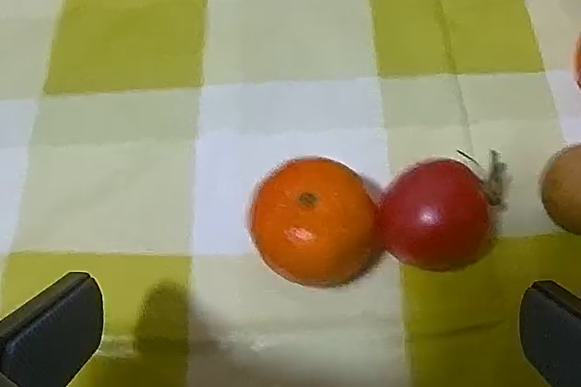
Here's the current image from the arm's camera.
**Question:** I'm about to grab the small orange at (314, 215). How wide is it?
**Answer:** Edge to edge, the small orange at (314, 215) spans 3.1 cm.

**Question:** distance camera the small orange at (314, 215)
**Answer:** The estimated depth of the small orange at (314, 215) from the camera is 16.5 cm.

